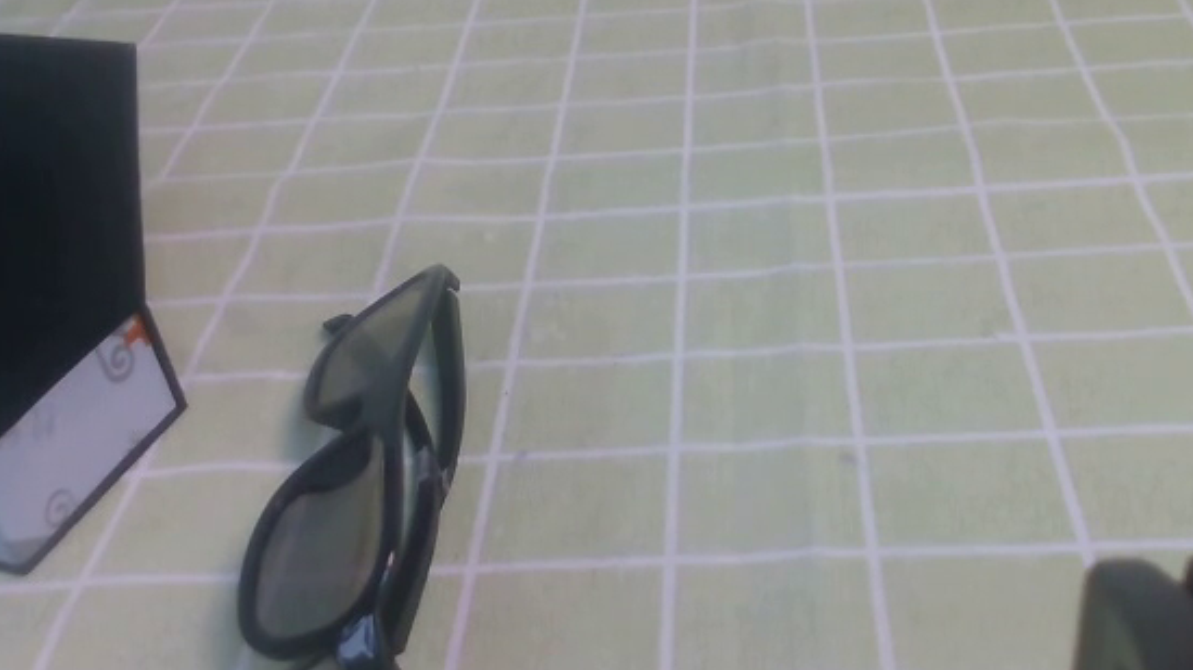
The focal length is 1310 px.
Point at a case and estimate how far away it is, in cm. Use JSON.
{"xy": [66, 306], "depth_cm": 34.8}
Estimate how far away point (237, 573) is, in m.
0.341
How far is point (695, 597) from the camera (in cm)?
32.2
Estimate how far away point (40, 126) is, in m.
0.343
